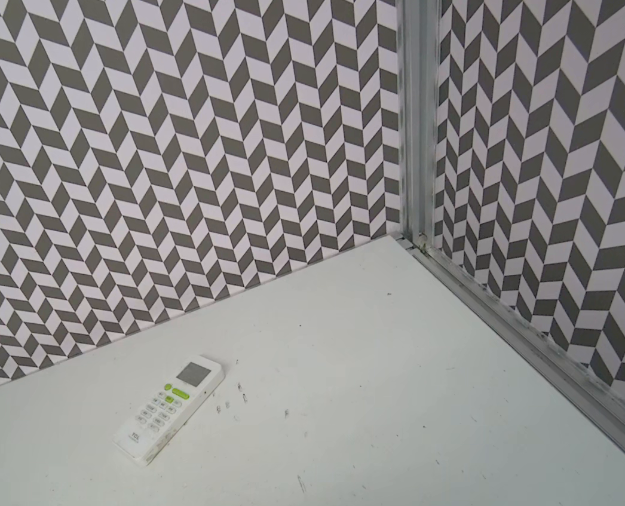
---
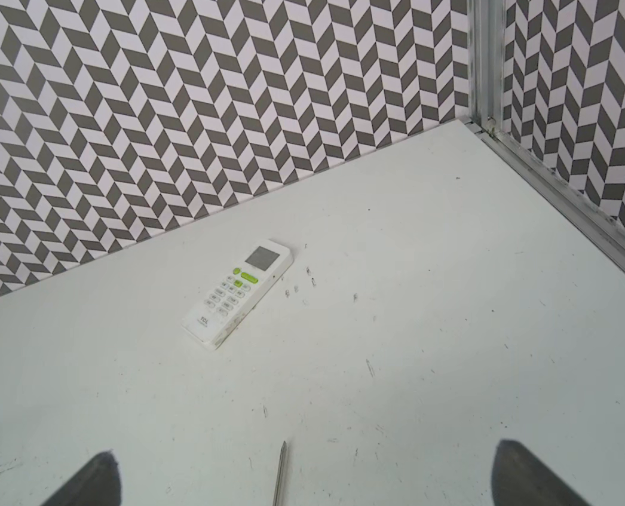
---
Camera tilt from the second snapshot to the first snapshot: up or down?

up

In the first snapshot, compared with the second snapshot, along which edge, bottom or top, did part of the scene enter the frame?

top

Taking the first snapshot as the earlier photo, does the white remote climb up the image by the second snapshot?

yes

